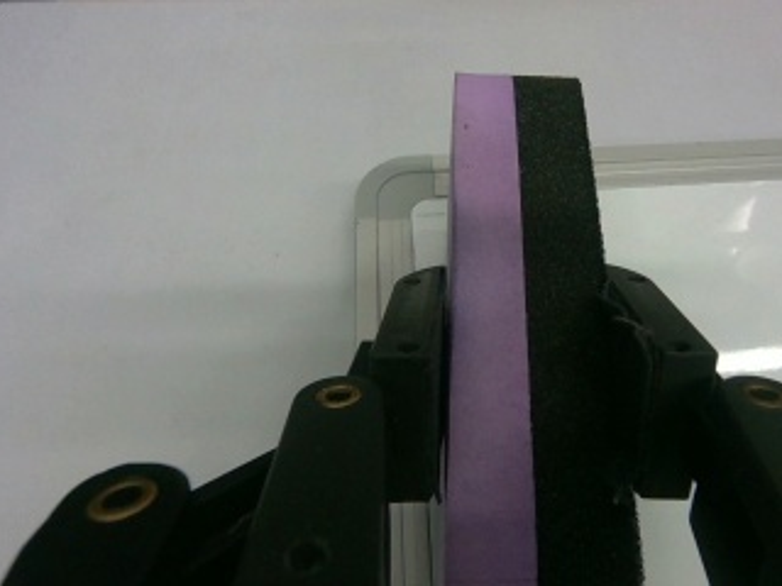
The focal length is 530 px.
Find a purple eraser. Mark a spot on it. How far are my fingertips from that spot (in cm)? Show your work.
Where the fingertips would meet: pixel (514, 328), depth ≈ 11.4 cm
Purple eraser: pixel (489, 499), depth ≈ 6.8 cm
Forward = object depth - fingertip depth = 6.8 - 11.4 = -4.6 cm
Right of the fingertips ≈ -0.7 cm
Down from the fingertips ≈ 1.9 cm
Distance = √(forward² + right² + down²) = √((-4.6)² + (-0.7)² + 1.9²) = 5.0 cm
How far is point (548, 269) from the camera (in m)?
0.084
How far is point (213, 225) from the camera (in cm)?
17.5
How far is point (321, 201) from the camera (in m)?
0.180
